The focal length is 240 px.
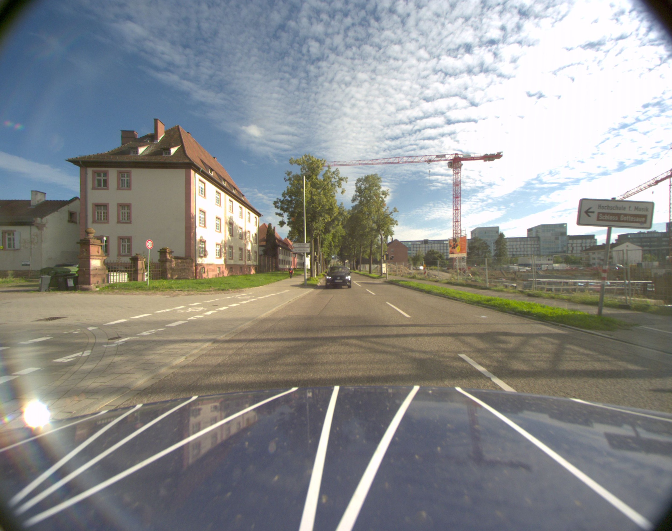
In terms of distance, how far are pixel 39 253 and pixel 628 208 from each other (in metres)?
40.9

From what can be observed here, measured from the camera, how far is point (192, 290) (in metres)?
15.2

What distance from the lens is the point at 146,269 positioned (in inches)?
730

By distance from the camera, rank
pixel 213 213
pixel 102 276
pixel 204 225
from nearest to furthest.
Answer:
pixel 102 276 < pixel 204 225 < pixel 213 213

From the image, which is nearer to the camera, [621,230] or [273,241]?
[621,230]

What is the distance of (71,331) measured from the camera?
19.8 feet

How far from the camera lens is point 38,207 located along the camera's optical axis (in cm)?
2551

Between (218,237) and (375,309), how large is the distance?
26.7 meters

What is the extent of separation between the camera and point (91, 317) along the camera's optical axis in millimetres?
7502

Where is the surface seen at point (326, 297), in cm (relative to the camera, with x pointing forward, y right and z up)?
(1203, -54, -151)

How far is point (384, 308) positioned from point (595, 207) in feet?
21.7

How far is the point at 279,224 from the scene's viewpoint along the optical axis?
2237 centimetres

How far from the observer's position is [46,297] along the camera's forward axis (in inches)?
475

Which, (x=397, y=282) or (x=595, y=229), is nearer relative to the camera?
(x=595, y=229)

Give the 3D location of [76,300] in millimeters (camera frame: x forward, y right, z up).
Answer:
(11179, -12343, -1519)

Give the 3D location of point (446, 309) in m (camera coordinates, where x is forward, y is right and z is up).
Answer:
(9.19, 4.27, -1.61)

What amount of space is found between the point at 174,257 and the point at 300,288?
1252 centimetres

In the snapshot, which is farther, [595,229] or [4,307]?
[4,307]

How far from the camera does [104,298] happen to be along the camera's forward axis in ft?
39.9

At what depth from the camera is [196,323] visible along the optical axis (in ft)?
22.1

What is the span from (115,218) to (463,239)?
34.1 meters

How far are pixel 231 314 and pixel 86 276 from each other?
12.4 metres

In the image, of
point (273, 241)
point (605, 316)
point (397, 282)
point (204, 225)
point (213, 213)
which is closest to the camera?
point (605, 316)
